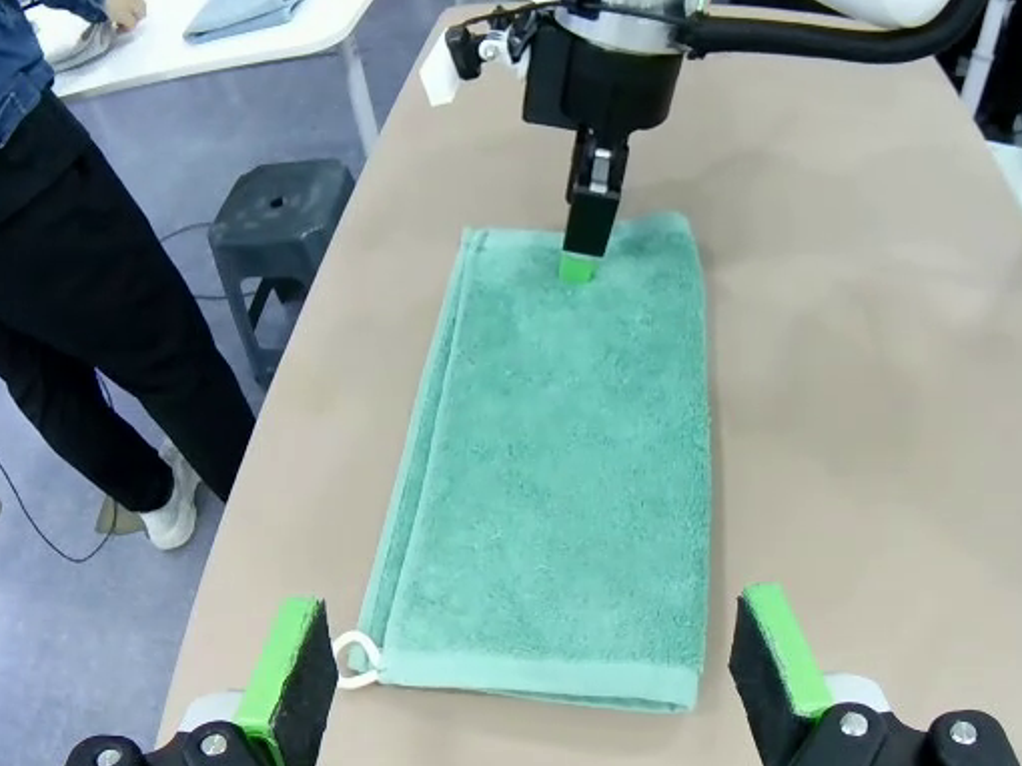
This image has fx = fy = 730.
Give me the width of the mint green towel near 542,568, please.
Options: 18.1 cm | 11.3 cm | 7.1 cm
18.1 cm

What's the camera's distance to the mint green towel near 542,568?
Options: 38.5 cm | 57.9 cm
38.5 cm

